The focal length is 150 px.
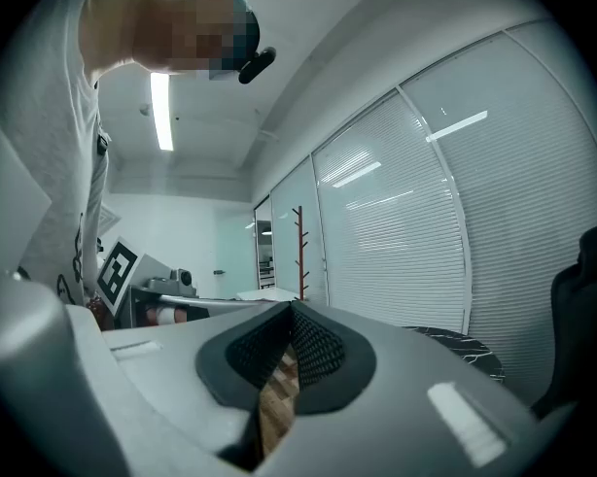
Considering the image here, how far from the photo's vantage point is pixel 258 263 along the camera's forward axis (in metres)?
3.329

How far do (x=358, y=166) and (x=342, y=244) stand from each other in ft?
2.300

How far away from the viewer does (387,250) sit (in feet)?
3.170

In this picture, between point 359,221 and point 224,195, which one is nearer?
point 359,221

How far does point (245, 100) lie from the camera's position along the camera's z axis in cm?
163.7

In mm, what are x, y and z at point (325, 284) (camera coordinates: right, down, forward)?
(276, 472, 1469)

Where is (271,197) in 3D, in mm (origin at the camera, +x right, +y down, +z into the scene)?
(-479, -732, 2537)

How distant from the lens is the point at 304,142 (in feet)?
5.596

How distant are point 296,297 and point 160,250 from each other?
9.302 feet

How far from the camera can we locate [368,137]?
103.0 cm

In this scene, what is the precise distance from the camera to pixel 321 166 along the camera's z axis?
4.929 feet

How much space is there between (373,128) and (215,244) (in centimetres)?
327.0

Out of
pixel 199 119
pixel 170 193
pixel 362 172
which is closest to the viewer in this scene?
pixel 362 172

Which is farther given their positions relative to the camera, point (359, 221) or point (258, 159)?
point (258, 159)

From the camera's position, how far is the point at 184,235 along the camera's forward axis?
2.576m

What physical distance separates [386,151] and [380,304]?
1170mm

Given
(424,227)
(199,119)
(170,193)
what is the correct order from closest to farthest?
1. (424,227)
2. (199,119)
3. (170,193)

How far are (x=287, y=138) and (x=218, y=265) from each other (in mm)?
2793

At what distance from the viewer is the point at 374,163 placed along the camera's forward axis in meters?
1.011

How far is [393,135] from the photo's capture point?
33.63 inches

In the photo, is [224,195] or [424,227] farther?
[224,195]

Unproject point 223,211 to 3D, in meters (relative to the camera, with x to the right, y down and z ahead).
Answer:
(-1.711, -0.612, 3.069)

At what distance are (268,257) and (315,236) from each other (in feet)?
7.021
